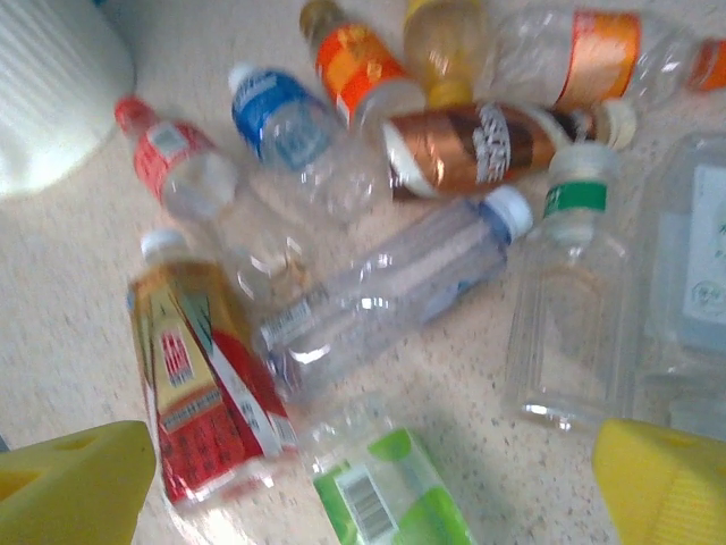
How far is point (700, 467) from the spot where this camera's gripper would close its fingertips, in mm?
57

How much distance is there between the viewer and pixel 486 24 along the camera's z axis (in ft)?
1.055

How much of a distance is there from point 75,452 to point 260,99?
0.283 meters

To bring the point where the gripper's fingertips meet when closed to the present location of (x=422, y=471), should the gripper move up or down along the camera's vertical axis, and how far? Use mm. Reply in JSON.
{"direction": "down", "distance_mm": 58}

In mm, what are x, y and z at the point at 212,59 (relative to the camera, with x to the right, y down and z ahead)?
(-151, -215, 436)

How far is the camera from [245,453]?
8.53 inches

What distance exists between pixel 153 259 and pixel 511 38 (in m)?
0.284

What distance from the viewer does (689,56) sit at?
0.940ft

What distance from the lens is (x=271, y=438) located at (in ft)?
0.745

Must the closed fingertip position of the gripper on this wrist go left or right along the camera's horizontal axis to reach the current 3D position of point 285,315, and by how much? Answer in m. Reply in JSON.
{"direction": "left", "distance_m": 0.047}

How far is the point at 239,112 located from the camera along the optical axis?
322 millimetres

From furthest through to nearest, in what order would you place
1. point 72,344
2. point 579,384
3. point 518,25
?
point 72,344 → point 518,25 → point 579,384

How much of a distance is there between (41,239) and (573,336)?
1.427 ft

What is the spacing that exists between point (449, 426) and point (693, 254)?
0.156 m

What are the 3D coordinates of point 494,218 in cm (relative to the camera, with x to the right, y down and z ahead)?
(7.7, -3.5, 26.4)

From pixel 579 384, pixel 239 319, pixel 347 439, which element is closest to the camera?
pixel 579 384

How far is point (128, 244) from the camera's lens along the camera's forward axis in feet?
1.206

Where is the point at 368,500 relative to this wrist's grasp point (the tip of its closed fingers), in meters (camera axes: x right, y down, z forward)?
(0.000, 0.068, 0.110)

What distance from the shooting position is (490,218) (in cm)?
26.5

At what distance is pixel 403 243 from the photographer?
26.7 centimetres

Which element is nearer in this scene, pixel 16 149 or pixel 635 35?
pixel 635 35

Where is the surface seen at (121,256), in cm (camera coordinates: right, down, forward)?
(-20.1, -1.7, 36.5)

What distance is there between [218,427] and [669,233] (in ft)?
0.827

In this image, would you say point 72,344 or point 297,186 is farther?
point 72,344

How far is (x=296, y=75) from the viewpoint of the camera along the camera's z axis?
0.401m

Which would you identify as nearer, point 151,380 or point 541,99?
point 151,380

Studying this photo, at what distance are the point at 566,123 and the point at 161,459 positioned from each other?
303 millimetres
